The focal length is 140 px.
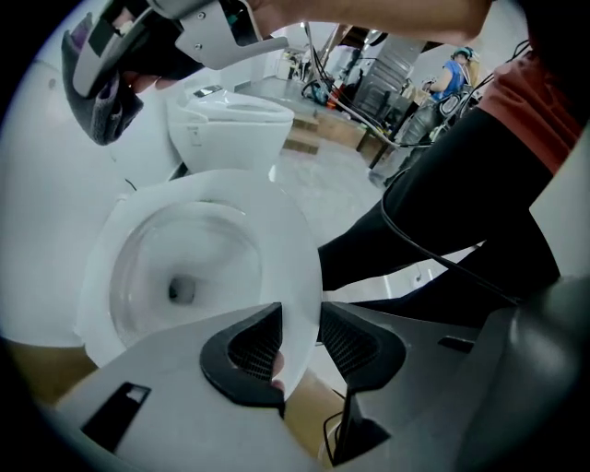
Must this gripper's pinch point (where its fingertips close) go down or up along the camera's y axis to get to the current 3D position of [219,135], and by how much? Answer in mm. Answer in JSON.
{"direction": "up", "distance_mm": 494}

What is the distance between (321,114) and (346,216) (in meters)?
1.166

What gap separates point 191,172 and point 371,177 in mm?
1447

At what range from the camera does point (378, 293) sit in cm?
71.8

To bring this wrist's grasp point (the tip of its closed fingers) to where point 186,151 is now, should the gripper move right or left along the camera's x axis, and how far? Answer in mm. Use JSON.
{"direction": "left", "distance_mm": 580}

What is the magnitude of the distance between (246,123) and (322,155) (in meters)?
0.881

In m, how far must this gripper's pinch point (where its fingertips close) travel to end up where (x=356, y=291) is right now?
0.704

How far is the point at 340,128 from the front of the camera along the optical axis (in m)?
1.291

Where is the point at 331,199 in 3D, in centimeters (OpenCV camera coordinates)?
(22.6, -24.5, 94.5)

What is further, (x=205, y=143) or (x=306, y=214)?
(x=306, y=214)

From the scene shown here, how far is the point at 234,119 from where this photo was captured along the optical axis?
457mm

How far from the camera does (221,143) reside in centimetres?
52.7

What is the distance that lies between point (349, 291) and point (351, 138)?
63.41 inches

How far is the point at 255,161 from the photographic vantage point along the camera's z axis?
2.189 feet

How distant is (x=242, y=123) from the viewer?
18.74 inches

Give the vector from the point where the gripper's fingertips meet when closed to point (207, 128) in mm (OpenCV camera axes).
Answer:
(-402, -513, 342)

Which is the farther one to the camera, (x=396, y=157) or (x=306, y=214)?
(x=396, y=157)

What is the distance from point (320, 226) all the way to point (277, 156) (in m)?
0.481

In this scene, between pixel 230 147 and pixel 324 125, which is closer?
pixel 230 147

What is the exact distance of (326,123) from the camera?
4.134 feet

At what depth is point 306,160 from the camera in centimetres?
108.6

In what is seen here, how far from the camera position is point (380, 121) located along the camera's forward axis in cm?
145.6

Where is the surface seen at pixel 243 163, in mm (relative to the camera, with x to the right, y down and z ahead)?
(-287, -369, 652)

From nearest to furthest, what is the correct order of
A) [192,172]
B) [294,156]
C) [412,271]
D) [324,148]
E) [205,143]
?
1. [205,143]
2. [192,172]
3. [412,271]
4. [294,156]
5. [324,148]

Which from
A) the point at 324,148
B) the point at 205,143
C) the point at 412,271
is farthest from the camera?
the point at 324,148

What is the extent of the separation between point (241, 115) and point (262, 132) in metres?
0.116

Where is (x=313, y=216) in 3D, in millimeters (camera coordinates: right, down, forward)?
(90, -112, 840)
